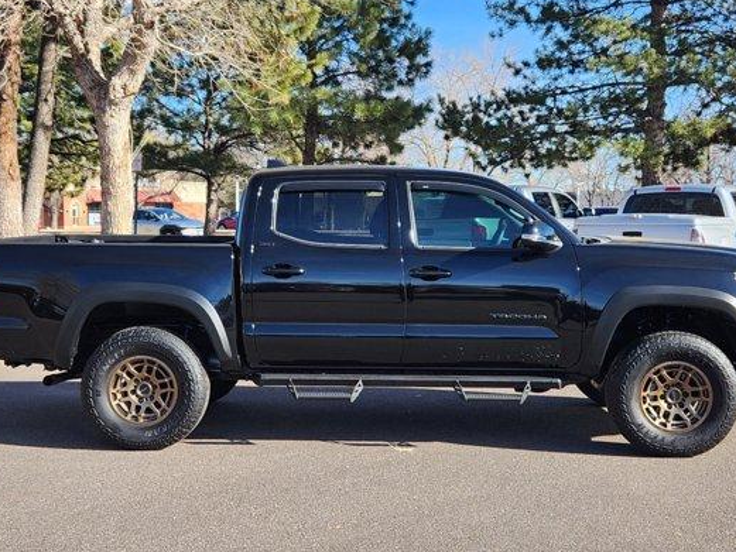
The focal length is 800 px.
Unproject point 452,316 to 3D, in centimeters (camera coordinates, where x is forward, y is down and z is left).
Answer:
(540, 27, -57)

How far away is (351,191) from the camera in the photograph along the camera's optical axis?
5.67 meters

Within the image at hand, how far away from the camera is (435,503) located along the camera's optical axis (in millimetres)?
4564

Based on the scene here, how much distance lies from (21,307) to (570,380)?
3.82 m

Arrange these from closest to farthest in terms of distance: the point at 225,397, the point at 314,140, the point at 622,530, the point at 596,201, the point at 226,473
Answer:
the point at 622,530 < the point at 226,473 < the point at 225,397 < the point at 314,140 < the point at 596,201

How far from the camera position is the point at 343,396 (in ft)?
17.9

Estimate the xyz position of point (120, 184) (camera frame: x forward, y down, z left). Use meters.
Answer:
(13.02, -1.49, 4.01)

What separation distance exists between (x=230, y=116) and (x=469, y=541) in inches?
956

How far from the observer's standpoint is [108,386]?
18.2 ft

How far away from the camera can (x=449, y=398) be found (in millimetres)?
7344

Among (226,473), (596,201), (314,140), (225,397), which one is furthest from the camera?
(596,201)

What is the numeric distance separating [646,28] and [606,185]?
46.2 metres

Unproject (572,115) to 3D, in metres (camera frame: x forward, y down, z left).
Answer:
(23.12, -4.64, -5.90)

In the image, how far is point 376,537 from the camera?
409 cm

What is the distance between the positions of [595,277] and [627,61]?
17.0 m

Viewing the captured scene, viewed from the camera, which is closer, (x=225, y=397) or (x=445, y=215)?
(x=445, y=215)

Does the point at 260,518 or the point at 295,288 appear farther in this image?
the point at 295,288

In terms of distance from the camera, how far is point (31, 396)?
7417mm

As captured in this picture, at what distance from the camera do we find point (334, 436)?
599 centimetres

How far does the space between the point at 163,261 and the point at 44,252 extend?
860mm

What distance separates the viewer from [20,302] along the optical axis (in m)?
5.57

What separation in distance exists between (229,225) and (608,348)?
92.1 ft

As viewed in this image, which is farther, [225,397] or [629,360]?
[225,397]
